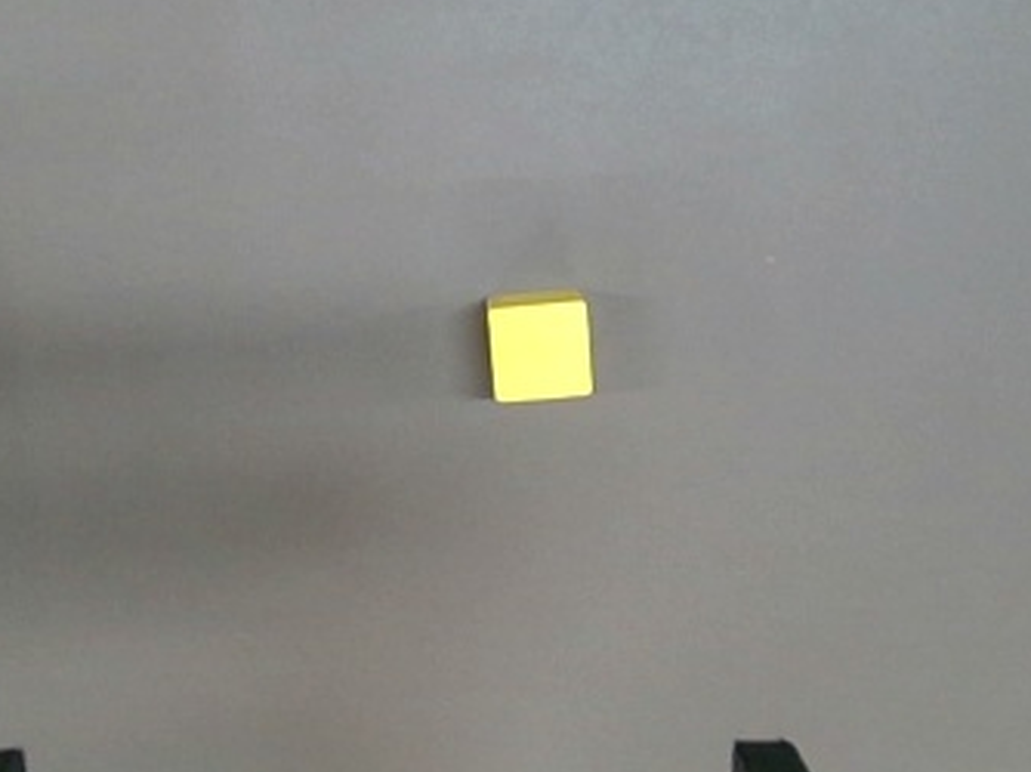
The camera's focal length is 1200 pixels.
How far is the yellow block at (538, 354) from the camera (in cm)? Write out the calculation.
Real span ≈ 5.6 cm
Edge pixels: (538, 291), (538, 402)
Apparent span = 402 − 291 = 111 px
Distance from the camera = focal length × real span ÷ apparent span = 1200 × 5.6 ÷ 111 = 60.5 cm
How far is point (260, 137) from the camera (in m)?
0.634
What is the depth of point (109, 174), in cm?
63.8
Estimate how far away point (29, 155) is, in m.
0.637
